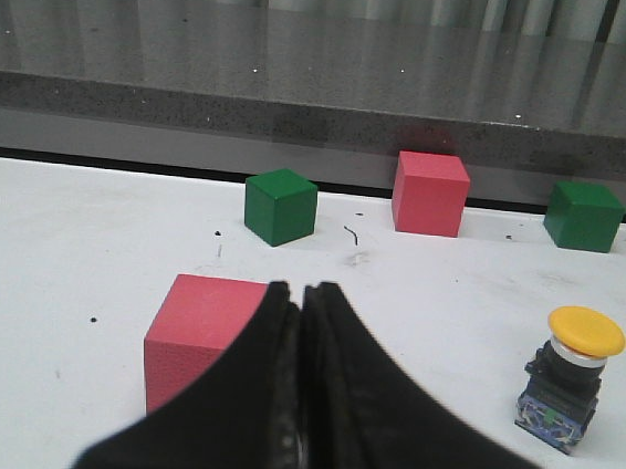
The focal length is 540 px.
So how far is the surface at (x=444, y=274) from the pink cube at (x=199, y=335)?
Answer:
25.0 centimeters
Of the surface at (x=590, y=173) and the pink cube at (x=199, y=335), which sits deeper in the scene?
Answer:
the surface at (x=590, y=173)
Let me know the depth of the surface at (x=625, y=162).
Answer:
54.4 centimeters
